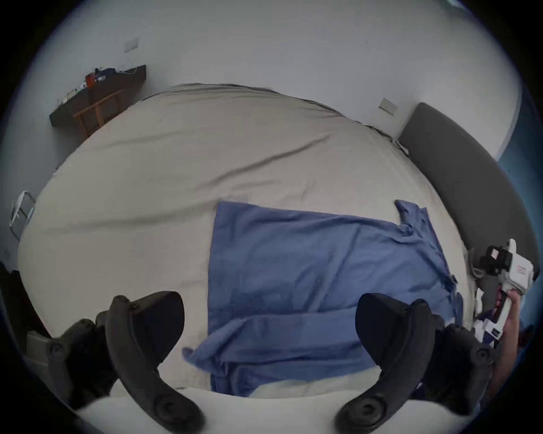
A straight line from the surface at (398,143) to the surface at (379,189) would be 1063 mm long.
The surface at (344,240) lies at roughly 280 mm from the camera.
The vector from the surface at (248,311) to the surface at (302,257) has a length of 114 mm.
